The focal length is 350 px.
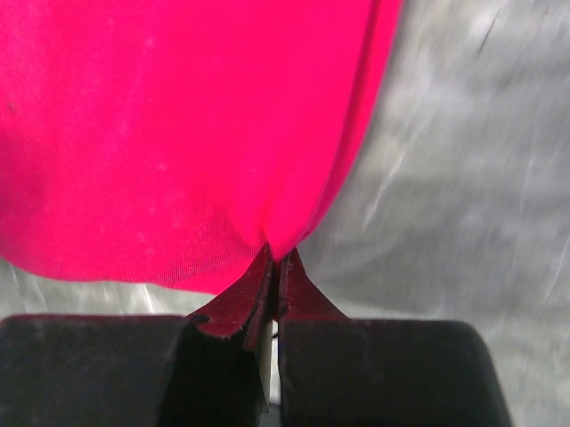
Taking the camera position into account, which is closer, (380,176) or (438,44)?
(438,44)

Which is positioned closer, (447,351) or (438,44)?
(447,351)

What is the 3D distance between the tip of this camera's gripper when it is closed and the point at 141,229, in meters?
0.06

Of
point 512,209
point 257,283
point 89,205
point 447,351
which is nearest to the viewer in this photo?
point 447,351

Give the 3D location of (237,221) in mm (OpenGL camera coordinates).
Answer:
(-22, -4, -141)

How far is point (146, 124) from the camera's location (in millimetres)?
131

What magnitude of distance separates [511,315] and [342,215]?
82 mm

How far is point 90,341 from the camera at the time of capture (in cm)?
3.3

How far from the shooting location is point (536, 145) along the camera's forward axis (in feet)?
0.37

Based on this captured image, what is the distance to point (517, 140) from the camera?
0.11 m

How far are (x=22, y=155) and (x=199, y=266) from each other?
0.298 ft

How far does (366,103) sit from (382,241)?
0.182ft

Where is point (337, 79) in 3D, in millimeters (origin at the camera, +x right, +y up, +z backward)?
(15, 42, -112)

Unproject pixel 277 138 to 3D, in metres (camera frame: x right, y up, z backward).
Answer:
(-0.005, 0.026, -0.123)

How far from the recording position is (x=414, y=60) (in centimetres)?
11.1

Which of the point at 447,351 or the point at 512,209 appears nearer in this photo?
the point at 447,351

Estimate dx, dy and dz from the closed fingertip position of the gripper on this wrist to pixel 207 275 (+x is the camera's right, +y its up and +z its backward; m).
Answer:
(-0.032, -0.010, -0.006)

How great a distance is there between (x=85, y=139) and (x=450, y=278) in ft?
0.52

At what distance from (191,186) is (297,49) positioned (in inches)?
2.57

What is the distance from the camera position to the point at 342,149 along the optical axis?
0.402 feet

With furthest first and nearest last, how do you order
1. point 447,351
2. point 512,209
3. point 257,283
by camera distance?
1. point 512,209
2. point 257,283
3. point 447,351

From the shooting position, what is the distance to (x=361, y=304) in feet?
0.52

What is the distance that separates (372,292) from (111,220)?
120 mm

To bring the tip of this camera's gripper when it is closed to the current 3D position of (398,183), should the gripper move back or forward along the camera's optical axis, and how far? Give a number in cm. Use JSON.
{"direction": "back", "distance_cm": 2.0}

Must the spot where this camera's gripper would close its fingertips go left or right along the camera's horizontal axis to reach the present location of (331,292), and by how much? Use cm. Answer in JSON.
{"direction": "right", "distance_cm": 2.3}

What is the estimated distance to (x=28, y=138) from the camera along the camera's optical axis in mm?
146

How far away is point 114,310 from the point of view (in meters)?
0.19
